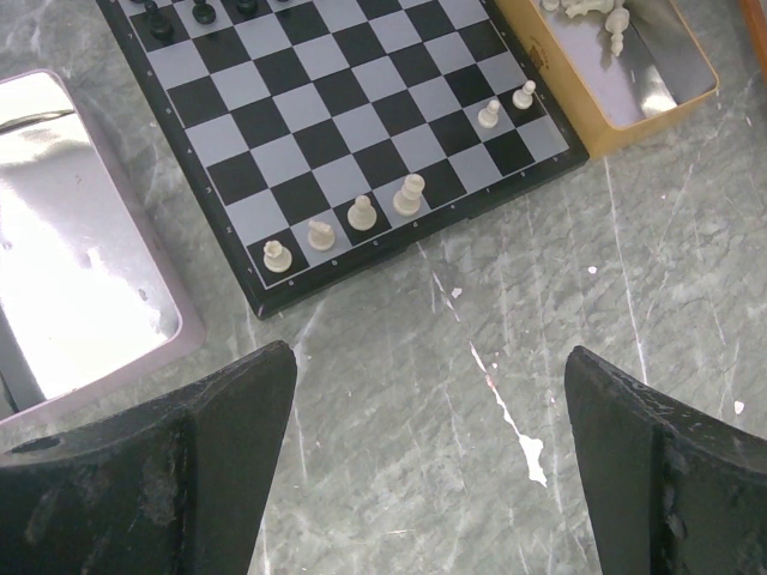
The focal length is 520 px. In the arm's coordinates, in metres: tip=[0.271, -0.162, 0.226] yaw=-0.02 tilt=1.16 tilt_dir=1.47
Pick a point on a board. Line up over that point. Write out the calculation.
Board: at (318, 98)
Going straight down, the gripper lands at: (378, 397)
Gap right in the image ≈ -0.056 m
Gap up in the image ≈ 0.213 m
Image right, in the arm's axes = (cos(yaw), sin(yaw)) = (cos(-0.02), sin(-0.02)) = (1.000, -0.020)
Image up, in the arm's axes = (-sin(yaw), cos(yaw)) = (0.020, 1.000)
Move = gap right × image right + gap up × image up = -0.056 × (1.000, -0.020) + 0.213 × (0.020, 1.000) = (-0.052, 0.214) m
New position = tip + move = (0.271, -0.162) + (-0.052, 0.214) = (0.219, 0.052) m
Distance to move = √((-0.052)² + 0.214²) = 0.220 m
Already lined up (within 0.02 m)? 0.220 ≥ 0.02, so no
